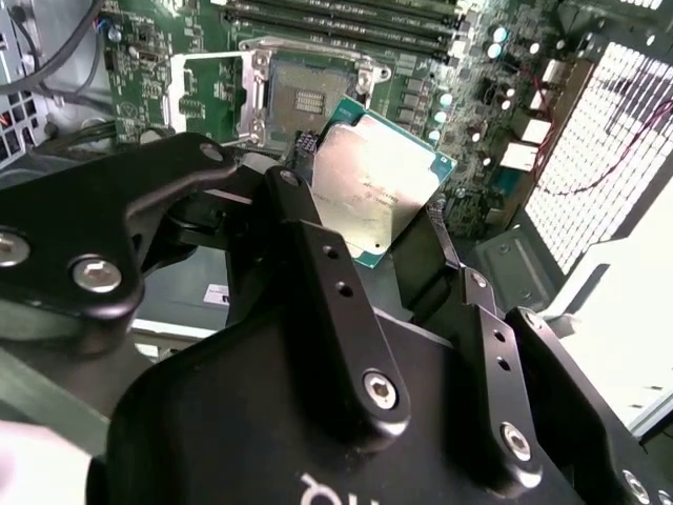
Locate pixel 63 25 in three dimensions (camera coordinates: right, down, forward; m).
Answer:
(-0.188, -0.156, 0.285)

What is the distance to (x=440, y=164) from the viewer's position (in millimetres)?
146

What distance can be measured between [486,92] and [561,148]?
0.061 m

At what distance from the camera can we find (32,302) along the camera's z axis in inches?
2.15

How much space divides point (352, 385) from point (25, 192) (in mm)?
62

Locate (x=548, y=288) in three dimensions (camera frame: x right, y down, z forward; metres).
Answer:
(0.125, 0.022, 0.242)

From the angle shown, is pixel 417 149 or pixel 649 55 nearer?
pixel 417 149

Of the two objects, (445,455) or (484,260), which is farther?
(484,260)

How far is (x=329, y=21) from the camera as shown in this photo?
0.857 feet

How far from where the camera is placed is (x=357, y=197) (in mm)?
150

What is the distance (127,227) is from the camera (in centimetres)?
7.4

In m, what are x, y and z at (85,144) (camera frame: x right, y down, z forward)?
(-0.205, -0.088, 0.340)

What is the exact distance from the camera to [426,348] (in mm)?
94

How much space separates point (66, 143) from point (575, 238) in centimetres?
36.9

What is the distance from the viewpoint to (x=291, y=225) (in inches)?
3.79

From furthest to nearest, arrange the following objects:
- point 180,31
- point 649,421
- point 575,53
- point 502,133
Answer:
1. point 649,421
2. point 502,133
3. point 180,31
4. point 575,53

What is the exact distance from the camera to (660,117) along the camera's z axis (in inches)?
7.04

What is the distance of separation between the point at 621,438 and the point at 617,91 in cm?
19.6

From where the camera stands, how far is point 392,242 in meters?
0.164

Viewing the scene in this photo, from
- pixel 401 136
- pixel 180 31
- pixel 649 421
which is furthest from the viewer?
pixel 649 421

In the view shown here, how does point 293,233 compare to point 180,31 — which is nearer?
point 293,233

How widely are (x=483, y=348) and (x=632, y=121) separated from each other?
17.7cm

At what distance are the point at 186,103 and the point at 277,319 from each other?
0.267m
